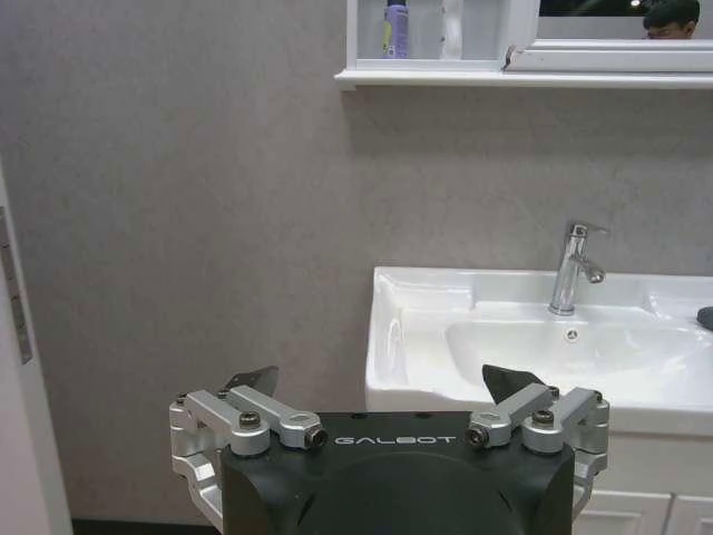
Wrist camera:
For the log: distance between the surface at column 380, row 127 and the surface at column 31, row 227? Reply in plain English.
I get 0.835 meters.
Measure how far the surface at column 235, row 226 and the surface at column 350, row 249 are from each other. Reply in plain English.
It's about 0.261 meters.
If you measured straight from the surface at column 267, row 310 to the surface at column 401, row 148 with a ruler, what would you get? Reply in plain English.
About 0.474 meters apart.
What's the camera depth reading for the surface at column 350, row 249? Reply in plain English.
0.977 meters or so.
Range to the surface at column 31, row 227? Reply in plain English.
Maybe 1.011 meters.
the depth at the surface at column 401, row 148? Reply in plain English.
Somewhere near 0.912 meters.
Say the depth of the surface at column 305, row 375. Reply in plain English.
Close to 1.071 meters.
